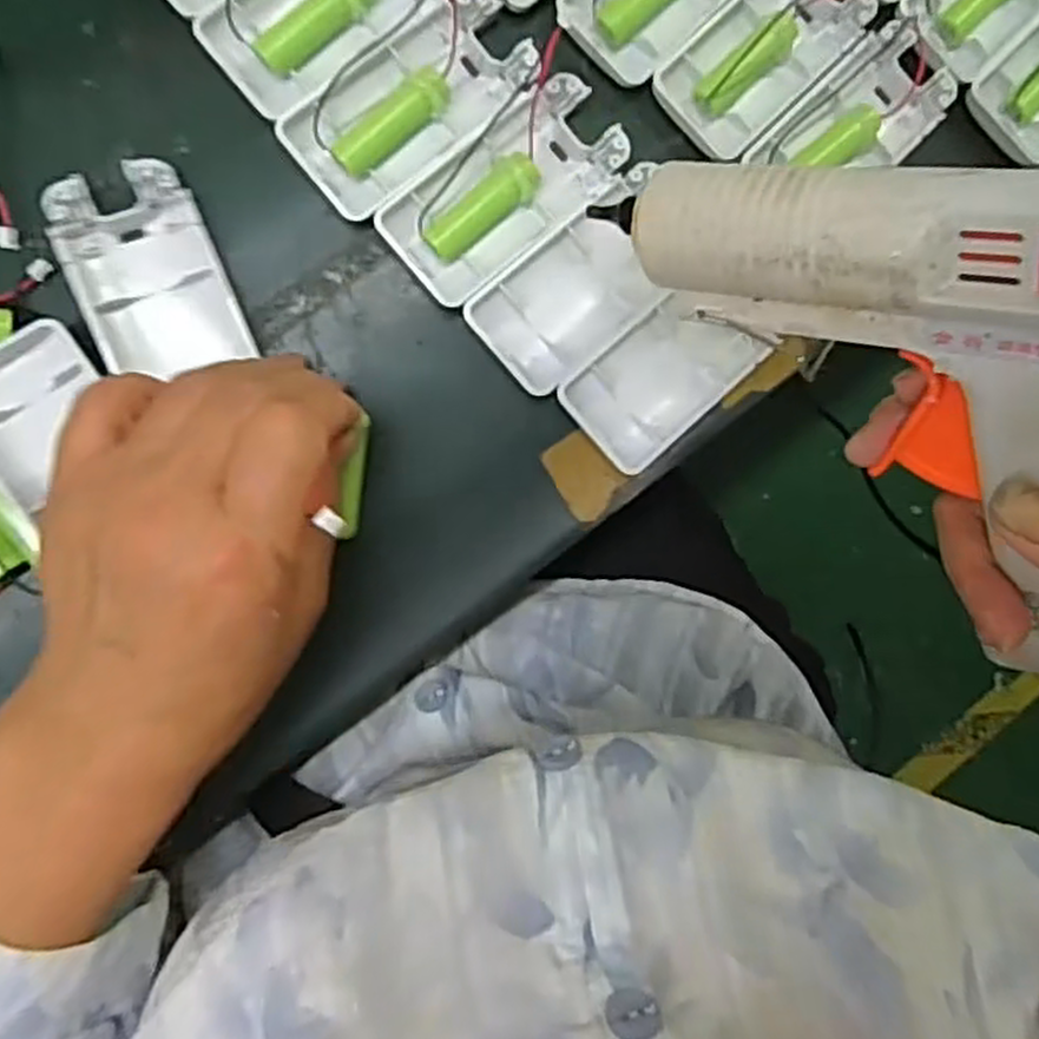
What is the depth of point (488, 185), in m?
0.337
